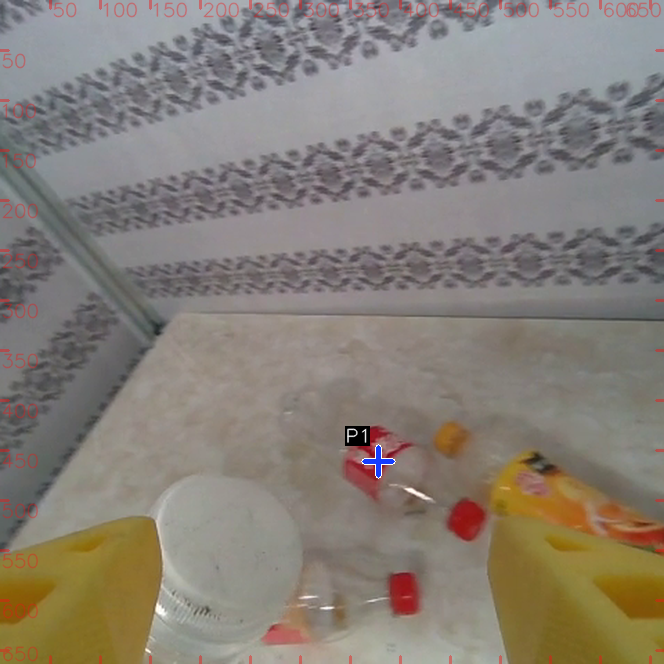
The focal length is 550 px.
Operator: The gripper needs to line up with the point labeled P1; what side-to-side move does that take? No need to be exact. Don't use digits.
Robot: right by five centimetres
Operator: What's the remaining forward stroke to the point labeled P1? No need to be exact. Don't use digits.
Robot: thirty-one centimetres
